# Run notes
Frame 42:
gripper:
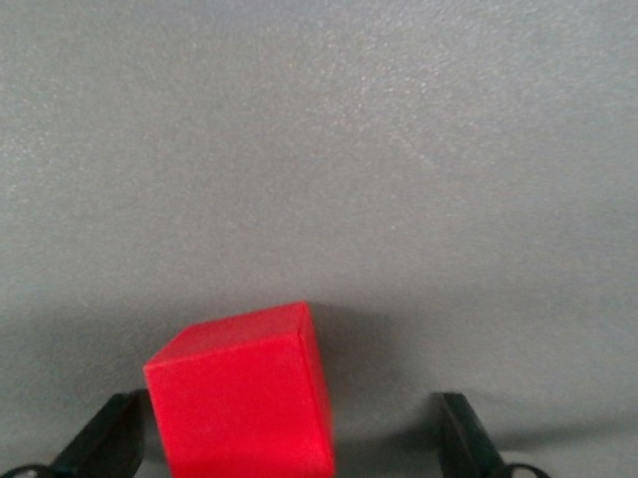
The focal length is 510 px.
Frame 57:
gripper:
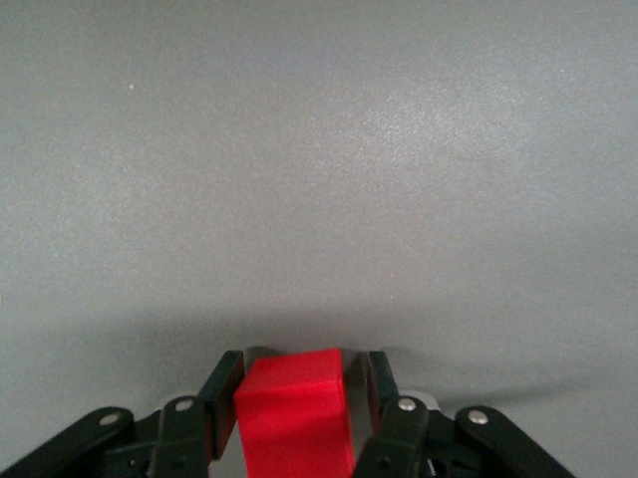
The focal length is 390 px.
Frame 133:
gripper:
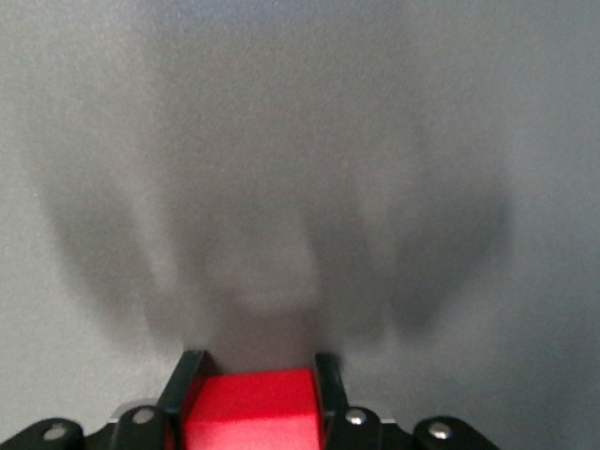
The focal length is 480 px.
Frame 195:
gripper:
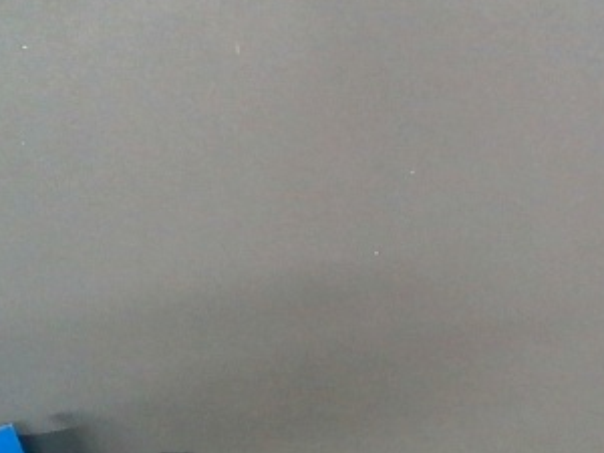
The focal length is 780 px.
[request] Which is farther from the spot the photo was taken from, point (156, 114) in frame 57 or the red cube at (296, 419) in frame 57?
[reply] point (156, 114) in frame 57
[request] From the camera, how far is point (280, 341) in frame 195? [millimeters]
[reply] around 618 millimetres
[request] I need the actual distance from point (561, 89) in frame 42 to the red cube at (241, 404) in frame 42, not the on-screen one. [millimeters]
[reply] around 118 millimetres
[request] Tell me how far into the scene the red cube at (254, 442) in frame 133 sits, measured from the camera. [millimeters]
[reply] around 123 millimetres
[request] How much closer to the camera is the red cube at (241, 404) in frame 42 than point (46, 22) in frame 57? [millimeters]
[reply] 56 millimetres
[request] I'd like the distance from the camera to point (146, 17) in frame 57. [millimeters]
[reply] around 161 millimetres
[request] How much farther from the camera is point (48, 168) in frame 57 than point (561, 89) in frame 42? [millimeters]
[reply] 21 millimetres
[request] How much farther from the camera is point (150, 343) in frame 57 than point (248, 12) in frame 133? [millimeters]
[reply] 27 millimetres
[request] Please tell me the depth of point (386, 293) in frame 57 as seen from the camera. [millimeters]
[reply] around 158 millimetres
